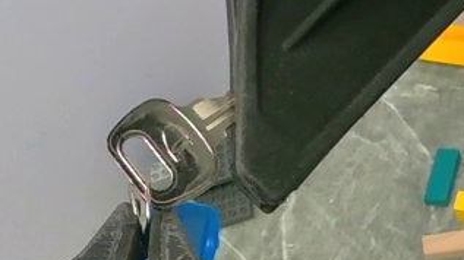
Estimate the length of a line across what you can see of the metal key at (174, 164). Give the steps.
Real size ≈ 2.3 cm
Edge pixels: (170, 102), (177, 201)
Size in the image = √((177 − 170)² + (201 − 102)²) = 99 px
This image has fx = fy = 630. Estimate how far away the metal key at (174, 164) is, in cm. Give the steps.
Distance from the camera = focal length × real size ÷ size in the image = 630 × 2.3 ÷ 99 = 14.6 cm
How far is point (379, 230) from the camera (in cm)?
74.4
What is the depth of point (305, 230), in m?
0.797
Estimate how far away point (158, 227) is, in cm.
12.5
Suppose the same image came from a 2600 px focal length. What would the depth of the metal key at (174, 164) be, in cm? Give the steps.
Distance from the camera = focal length × real size ÷ size in the image = 2600 × 2.3 ÷ 99 = 60.4 cm
